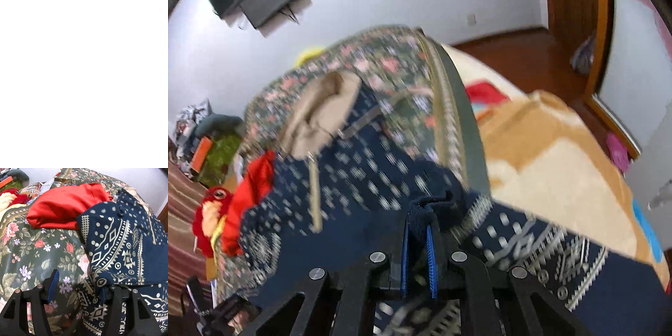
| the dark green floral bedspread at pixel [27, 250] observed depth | 12 centimetres |
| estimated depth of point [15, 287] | 8 centimetres |
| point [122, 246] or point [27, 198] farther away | Point [27, 198] |
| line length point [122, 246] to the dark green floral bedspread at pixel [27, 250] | 18 centimetres |
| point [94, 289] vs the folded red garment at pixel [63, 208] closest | Point [94, 289] |
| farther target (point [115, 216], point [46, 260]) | Point [115, 216] |
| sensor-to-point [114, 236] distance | 14 centimetres |
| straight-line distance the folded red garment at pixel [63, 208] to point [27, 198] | 36 centimetres |
